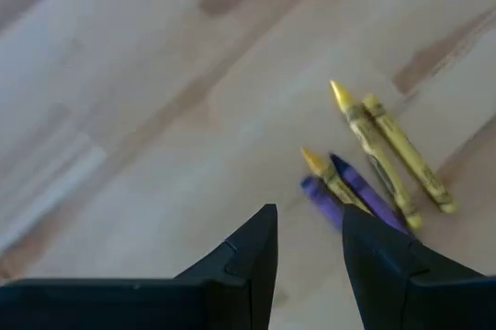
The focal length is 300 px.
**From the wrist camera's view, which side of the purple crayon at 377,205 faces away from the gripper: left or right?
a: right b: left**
a: right

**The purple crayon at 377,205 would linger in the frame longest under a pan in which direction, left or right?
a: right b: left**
a: right

